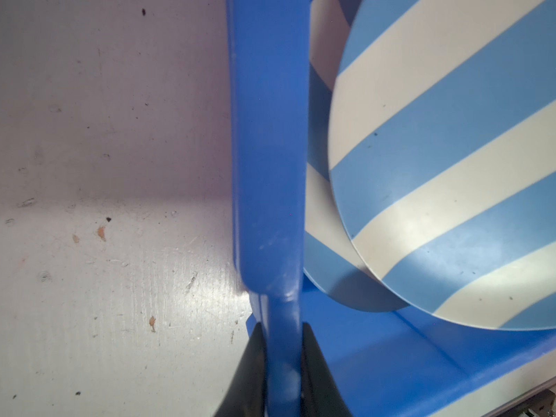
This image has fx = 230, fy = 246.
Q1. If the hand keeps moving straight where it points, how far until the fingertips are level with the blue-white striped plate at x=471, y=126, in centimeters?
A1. 4 centimeters

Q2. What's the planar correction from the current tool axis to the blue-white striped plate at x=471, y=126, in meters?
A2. right 0.08 meters; up 0.07 meters

